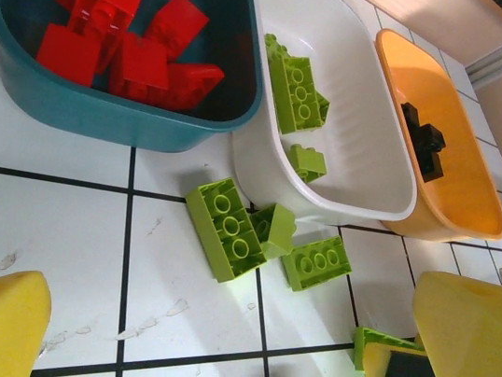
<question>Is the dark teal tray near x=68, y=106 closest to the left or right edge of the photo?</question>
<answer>Left</answer>
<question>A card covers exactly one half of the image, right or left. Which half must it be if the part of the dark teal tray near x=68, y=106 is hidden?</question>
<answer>Left</answer>
